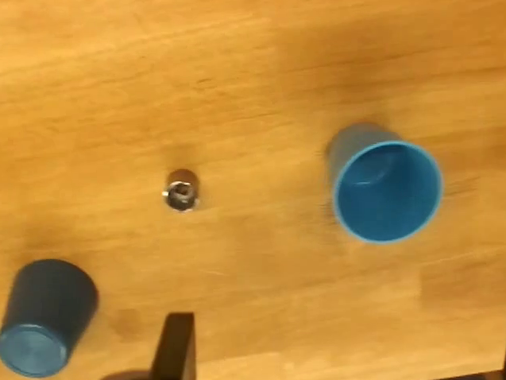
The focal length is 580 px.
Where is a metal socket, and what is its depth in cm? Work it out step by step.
Position in the image: (180, 192)
Endpoints: (181, 169), (181, 211)
Apparent size = 211 - 169 = 42 px
Actual size ≈ 3.4 cm
Distance from the camera = focal length × actual size / apparent size = 580 × 3.4 / 42 = 47.0 cm
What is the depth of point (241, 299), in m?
0.54
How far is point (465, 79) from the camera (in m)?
0.45
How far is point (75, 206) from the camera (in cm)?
49.2
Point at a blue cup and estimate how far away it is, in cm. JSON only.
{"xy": [385, 172], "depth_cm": 46.3}
